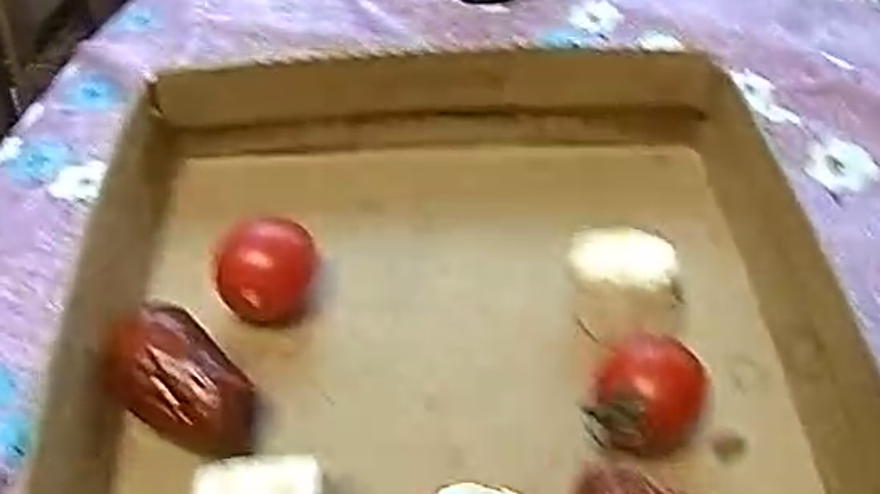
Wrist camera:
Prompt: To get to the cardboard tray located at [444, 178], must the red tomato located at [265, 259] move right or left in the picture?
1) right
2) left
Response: 1) right

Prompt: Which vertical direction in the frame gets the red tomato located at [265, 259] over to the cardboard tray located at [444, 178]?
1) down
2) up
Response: 2) up

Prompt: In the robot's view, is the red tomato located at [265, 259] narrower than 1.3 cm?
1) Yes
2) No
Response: 2) No

